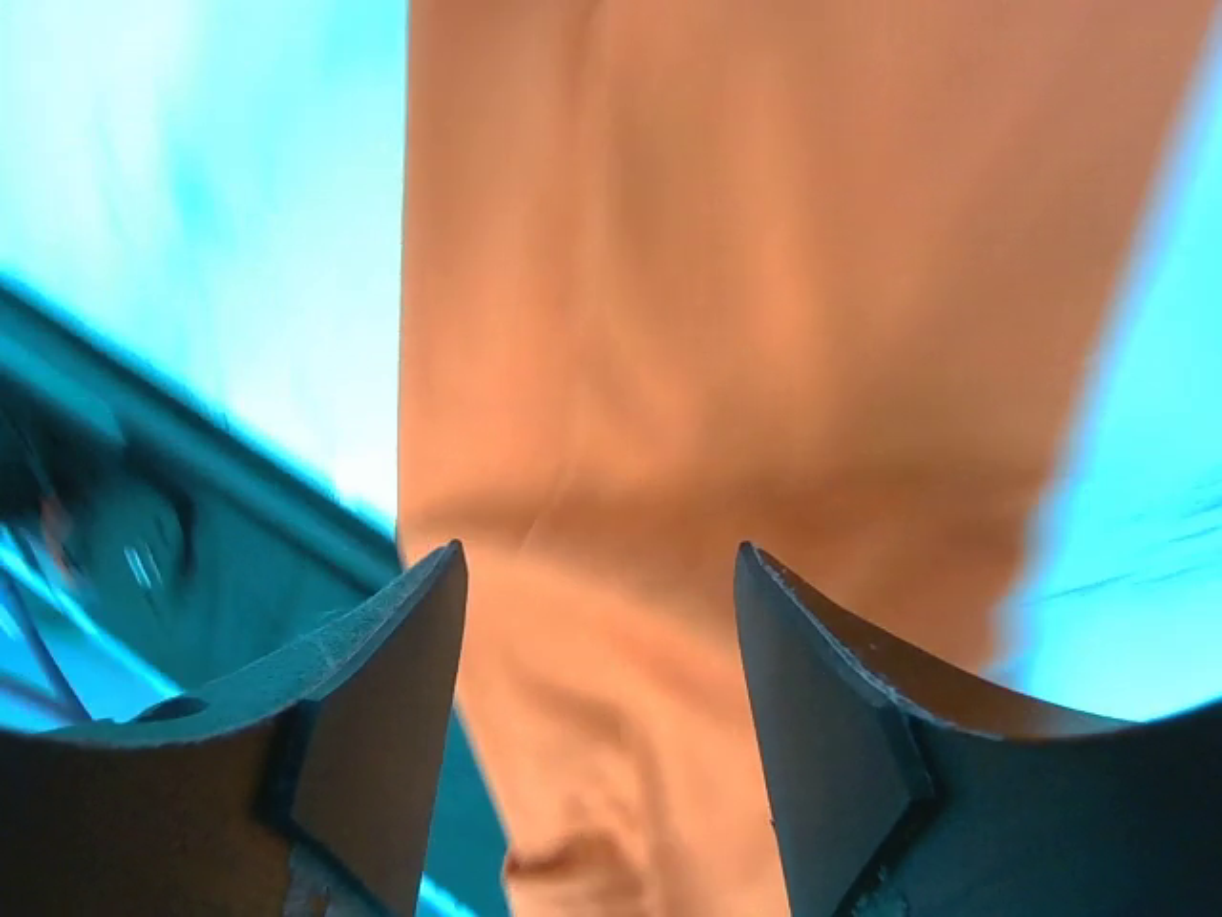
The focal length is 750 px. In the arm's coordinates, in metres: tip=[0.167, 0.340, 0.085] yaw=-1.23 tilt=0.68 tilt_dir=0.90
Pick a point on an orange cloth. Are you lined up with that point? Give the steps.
Orange cloth: at (760, 268)
Going straight down, the gripper lands at: (705, 456)
Gap right in the picture: about 0.014 m
Gap up in the picture: about 0.054 m
Picture right, in the arm's axes = (cos(yaw), sin(yaw)) = (cos(-1.23), sin(-1.23)) = (0.334, -0.942)
Picture up, in the arm's axes = (-sin(yaw), cos(yaw)) = (0.942, 0.334)
Move = gap right * picture right + gap up * picture up = 0.014 * (0.334, -0.942) + 0.054 * (0.942, 0.334) = (0.056, 0.005) m
Target = tip + move = (0.167, 0.340) + (0.056, 0.005) = (0.223, 0.345) m
Length of the move = sqrt(0.056^2 + 0.005^2) = 0.056 m
Lined up (within 0.02 m)? 0.056 >= 0.02, so no
